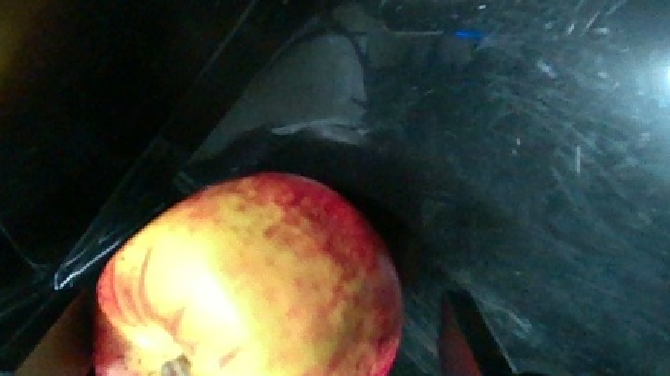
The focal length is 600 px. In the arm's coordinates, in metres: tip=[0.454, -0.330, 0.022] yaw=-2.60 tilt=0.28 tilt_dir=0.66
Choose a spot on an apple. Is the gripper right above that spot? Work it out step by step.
Apple: at (248, 315)
Spot straight below the gripper: (266, 328)
Gap right in the picture ~ 0.012 m, ignoring height (the point only appears left of the landing spot because of the viewpoint)
Gap up in the picture ~ 0.026 m
Picture right, in the arm's axes = (cos(yaw), sin(yaw)) = (cos(-2.60), sin(-2.60)) = (-0.857, -0.516)
Picture up, in the arm's axes = (-sin(yaw), cos(yaw)) = (0.516, -0.857)
Move = gap right * picture right + gap up * picture up = 0.012 * (-0.857, -0.516) + 0.026 * (0.516, -0.857) = (0.003, -0.028) m
Goal = tip + move = (0.454, -0.330) + (0.003, -0.028) = (0.457, -0.358) m
Length of the move = sqrt(0.003**2 + (-0.028)**2) = 0.028 m
Lined up (within 0.02 m)? 0.028 >= 0.02, so no
